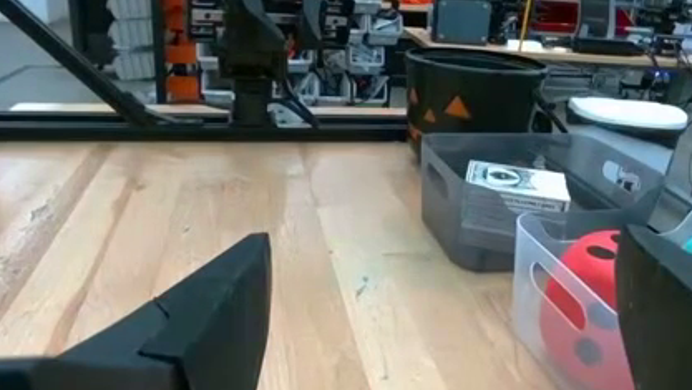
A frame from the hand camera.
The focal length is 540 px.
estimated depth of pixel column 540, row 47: 2339 mm
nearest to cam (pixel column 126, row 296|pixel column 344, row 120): Pixel column 126, row 296
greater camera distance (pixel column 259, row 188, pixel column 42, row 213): Pixel column 259, row 188
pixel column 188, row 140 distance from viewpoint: 697 mm
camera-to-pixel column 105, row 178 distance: 580 mm
